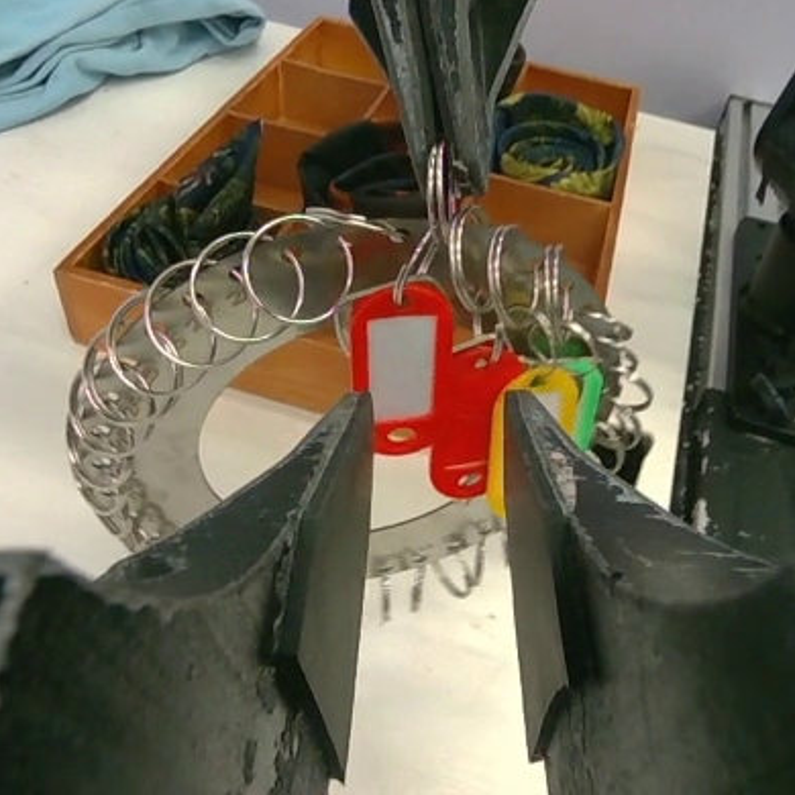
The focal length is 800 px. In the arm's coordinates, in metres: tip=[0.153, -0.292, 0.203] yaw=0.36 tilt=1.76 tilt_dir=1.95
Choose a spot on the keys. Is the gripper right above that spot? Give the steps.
Keys: at (402, 367)
Spot straight below the gripper: (395, 787)
Error right in the image: about -0.007 m
Error up in the image: about 0.019 m
Image right, in the arm's axes = (cos(yaw), sin(yaw)) = (cos(0.36), sin(0.36)) = (0.936, 0.352)
Image up, in the arm's axes = (-sin(yaw), cos(yaw)) = (-0.352, 0.936)
Move = error right * image right + error up * image up = -0.007 * (0.936, 0.352) + 0.019 * (-0.352, 0.936) = (-0.013, 0.015) m
New position = tip + move = (0.153, -0.292) + (-0.013, 0.015) = (0.140, -0.277) m
Distance to move = sqrt((-0.013)^2 + 0.015^2) = 0.01985 m
Lined up (within 0.02 m)? 0.01985 < 0.02, so yes
